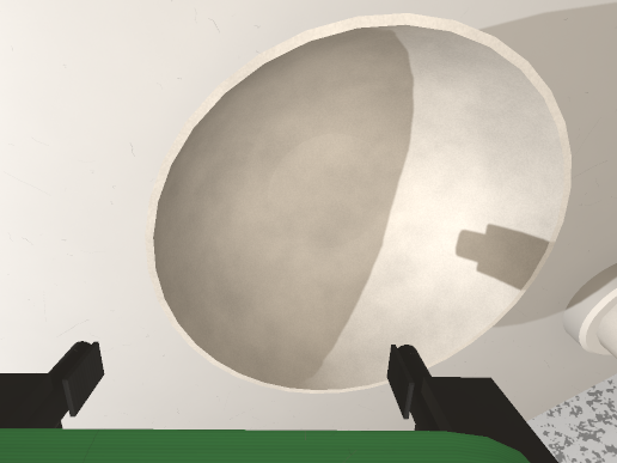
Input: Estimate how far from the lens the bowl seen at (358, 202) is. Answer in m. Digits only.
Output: 0.220
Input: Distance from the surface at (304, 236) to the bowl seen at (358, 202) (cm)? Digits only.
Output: 3.8
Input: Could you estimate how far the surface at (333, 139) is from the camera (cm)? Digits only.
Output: 19.8
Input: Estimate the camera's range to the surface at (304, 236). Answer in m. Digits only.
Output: 0.225
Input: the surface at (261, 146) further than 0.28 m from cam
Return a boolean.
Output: false
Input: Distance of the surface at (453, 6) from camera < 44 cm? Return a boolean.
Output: true
